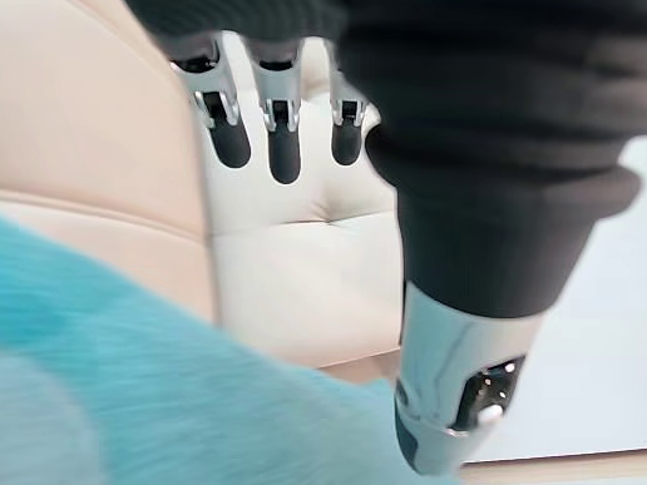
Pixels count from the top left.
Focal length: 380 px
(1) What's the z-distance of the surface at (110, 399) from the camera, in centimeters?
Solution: about 6.7 cm
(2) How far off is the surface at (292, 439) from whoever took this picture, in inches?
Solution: about 3.8 in
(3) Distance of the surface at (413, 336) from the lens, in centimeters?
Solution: about 7.0 cm
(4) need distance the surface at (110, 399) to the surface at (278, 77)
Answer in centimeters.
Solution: about 11.8 cm
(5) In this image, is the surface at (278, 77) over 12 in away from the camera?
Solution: no
